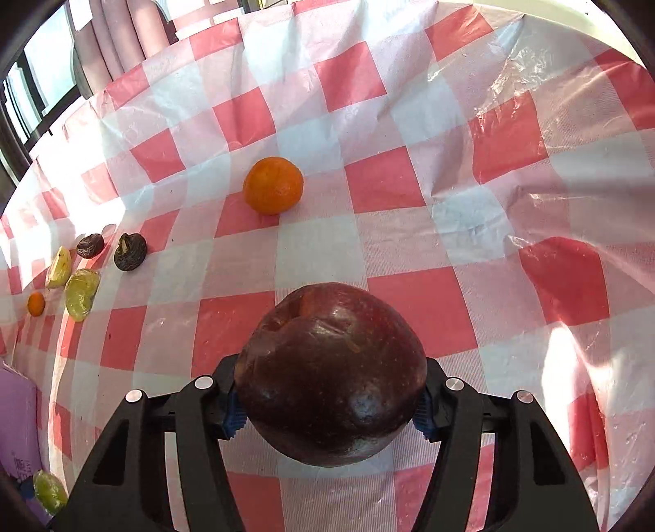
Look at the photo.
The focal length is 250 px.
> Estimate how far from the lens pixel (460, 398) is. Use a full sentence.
The range from the camera to pixel (460, 398) is 6.7 cm.
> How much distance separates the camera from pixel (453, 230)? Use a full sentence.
The range from the camera to pixel (453, 230) is 16.8 cm.
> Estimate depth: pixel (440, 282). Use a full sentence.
The z-distance from the camera to pixel (440, 282) is 14.8 cm.
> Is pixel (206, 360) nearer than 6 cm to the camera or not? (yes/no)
No
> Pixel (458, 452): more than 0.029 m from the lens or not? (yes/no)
Yes
